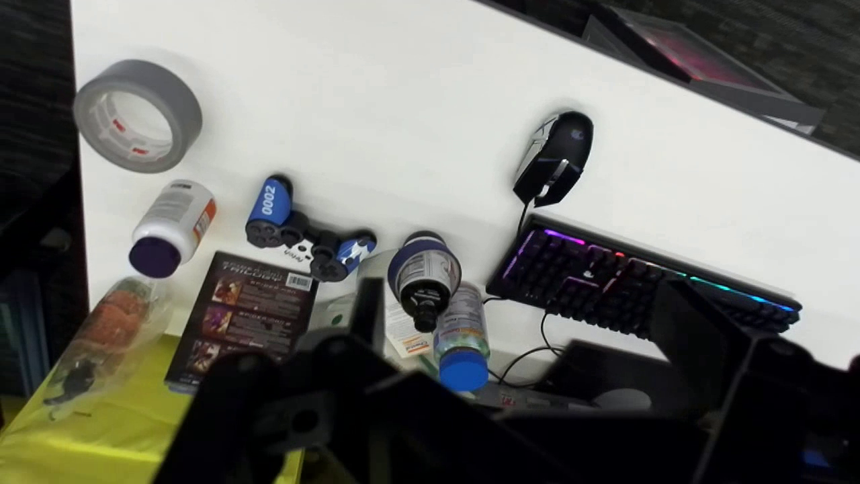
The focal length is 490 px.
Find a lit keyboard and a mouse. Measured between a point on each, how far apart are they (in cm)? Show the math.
Lit keyboard: at (591, 275), depth ≈ 65.2 cm
Mouse: at (572, 145), depth ≈ 51.3 cm
Offset in the image plane ≈ 15.9 cm
Depth offset = 65.2 - 51.3 = 13.9 cm
Total distance = √(offset in the image plane² + depth offset²) = √(15.9² + 13.9²) = 21.1 cm
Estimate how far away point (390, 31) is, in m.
0.470
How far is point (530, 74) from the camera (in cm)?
49.8
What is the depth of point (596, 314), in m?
0.697
